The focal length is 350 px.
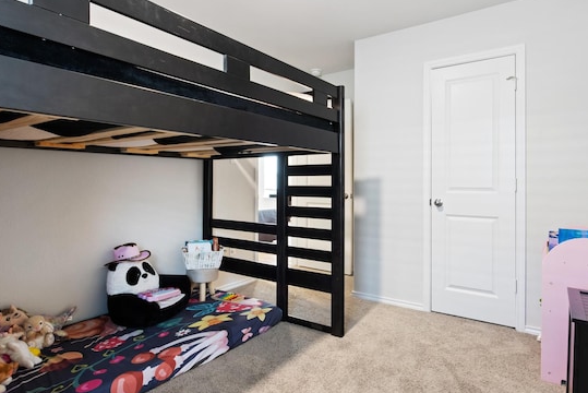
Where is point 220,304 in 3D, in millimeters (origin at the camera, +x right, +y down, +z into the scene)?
(-523, 772, 2575)

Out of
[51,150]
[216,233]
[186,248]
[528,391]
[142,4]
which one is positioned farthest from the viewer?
[216,233]

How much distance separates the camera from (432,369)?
184 cm

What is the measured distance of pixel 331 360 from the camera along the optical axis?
76.4 inches

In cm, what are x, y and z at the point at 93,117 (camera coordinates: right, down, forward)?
(-54, -22, 98)

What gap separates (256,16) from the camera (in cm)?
269

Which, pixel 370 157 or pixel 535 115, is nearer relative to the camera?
pixel 535 115

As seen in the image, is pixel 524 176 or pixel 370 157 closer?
pixel 524 176

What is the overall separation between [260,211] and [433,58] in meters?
2.26

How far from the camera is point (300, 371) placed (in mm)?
1828

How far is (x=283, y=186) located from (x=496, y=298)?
1.70 metres

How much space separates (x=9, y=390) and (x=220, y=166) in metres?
2.07

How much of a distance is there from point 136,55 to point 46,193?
1548mm

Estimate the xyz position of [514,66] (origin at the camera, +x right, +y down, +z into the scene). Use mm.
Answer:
(1507, -891, 2348)

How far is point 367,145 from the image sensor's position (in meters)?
3.02

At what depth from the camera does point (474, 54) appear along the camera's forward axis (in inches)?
97.9

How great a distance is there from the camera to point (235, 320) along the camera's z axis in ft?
7.37

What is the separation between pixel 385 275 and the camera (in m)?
2.94

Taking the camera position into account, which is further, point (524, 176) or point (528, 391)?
point (524, 176)

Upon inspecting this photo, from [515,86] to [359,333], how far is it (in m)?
1.97

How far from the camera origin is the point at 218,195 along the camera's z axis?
3.21m

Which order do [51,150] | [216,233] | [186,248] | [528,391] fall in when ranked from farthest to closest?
[216,233], [186,248], [51,150], [528,391]

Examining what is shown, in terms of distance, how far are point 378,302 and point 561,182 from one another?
1585 millimetres
